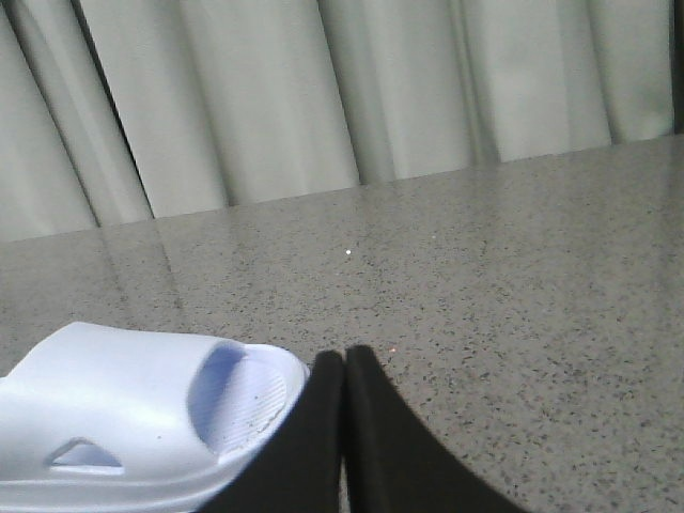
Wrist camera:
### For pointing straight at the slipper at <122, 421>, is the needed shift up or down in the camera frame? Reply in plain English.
It has to go down to point at the slipper at <122, 421>.

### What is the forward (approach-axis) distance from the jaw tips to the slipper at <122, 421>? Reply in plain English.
The slipper at <122, 421>: 0.077 m.

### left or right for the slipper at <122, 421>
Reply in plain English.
Going by the photo, left.

